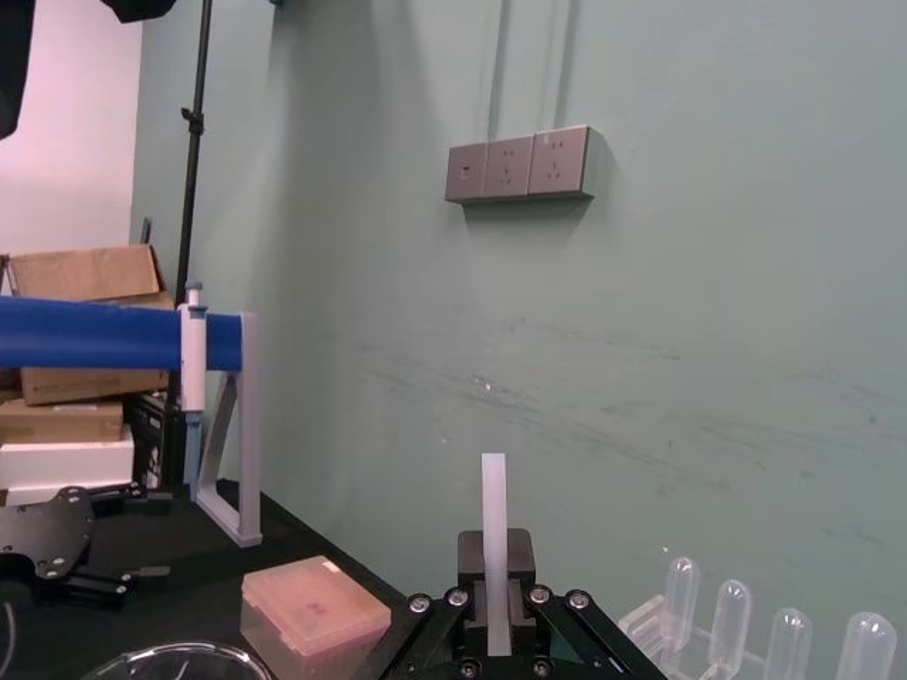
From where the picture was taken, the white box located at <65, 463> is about 1526 millimeters away.
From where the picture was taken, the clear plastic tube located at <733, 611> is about 237 millimeters away.
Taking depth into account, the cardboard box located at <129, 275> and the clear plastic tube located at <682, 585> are 1852 millimeters apart.
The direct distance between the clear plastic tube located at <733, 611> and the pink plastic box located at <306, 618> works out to 346 millimeters.
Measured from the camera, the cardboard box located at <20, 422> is 1511 millimeters away.
